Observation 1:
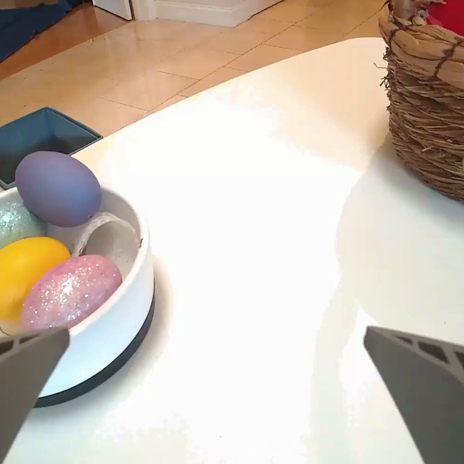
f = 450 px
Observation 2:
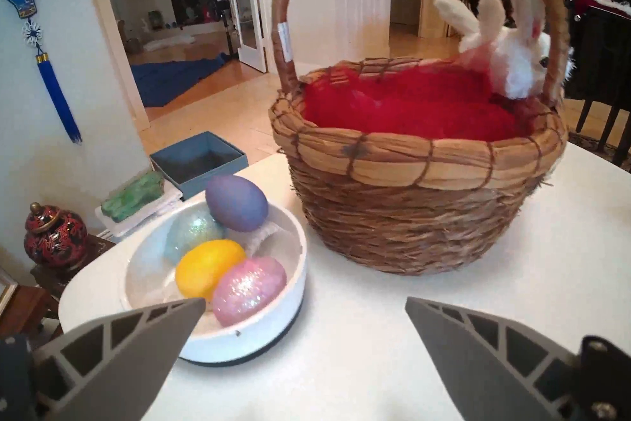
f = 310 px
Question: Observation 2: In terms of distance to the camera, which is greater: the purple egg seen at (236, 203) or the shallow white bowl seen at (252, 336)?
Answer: The purple egg is deeper.

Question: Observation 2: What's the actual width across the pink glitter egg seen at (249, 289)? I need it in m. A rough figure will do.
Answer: Looks like 0.04 m.

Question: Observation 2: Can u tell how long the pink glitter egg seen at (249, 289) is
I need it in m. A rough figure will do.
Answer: Estimated 0.05 m.

